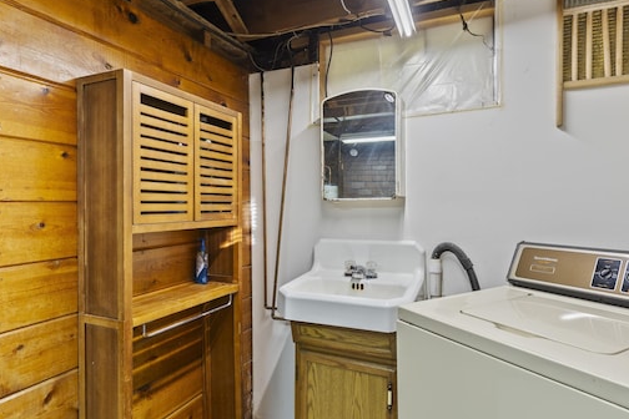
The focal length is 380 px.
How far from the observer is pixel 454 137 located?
195cm

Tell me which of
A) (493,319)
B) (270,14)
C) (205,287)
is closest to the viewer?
(493,319)

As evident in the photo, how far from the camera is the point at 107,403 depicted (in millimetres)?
1329

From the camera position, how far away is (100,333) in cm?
134

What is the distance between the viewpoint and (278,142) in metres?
2.33

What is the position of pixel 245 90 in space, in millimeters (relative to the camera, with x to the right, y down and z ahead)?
(-438, -752, 2389)

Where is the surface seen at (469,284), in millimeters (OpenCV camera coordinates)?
(779, 378, 1915)

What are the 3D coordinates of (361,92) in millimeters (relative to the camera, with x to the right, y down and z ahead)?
(255, -641, 2083)

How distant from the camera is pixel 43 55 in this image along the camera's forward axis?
128 centimetres

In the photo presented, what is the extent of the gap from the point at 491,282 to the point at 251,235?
1384 mm

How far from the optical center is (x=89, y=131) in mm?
1372

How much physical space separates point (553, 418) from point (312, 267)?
150 cm

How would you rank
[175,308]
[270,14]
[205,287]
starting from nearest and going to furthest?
[175,308], [205,287], [270,14]

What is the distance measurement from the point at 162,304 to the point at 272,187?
1.04m

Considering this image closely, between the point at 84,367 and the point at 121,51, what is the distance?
1246mm

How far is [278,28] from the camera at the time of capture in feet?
7.08

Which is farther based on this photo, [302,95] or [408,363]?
[302,95]

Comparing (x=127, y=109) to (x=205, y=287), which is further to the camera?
(x=205, y=287)

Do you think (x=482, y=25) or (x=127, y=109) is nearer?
(x=127, y=109)

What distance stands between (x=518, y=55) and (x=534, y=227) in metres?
0.83

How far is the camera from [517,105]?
184 centimetres

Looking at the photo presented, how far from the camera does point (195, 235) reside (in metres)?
1.97

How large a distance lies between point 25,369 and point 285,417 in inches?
59.1
